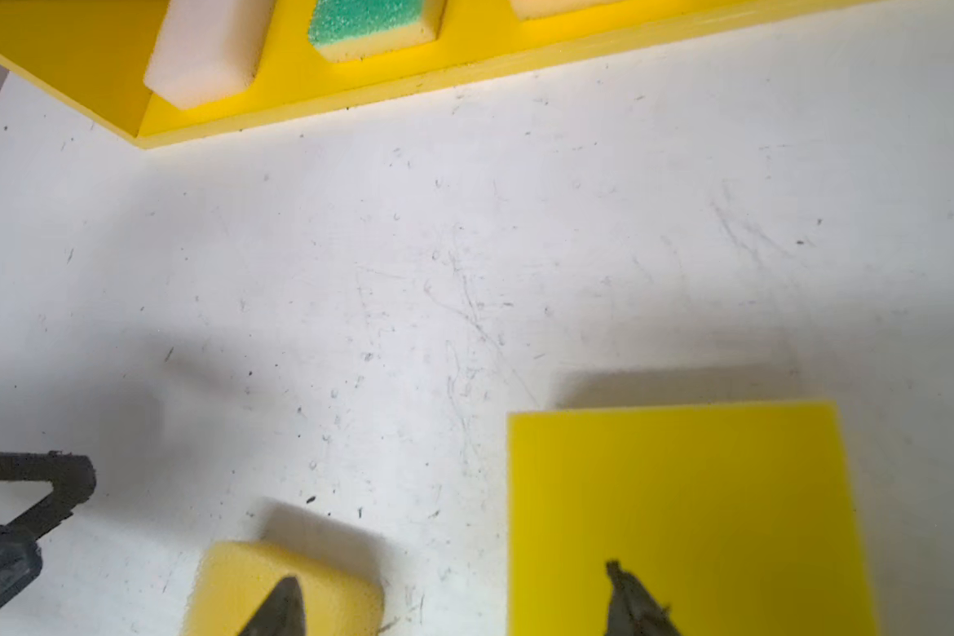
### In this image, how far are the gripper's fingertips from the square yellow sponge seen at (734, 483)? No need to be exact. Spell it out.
eight centimetres

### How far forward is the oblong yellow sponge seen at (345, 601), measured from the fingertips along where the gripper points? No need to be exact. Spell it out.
six centimetres

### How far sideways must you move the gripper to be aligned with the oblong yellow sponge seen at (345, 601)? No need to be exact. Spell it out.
four centimetres to the left

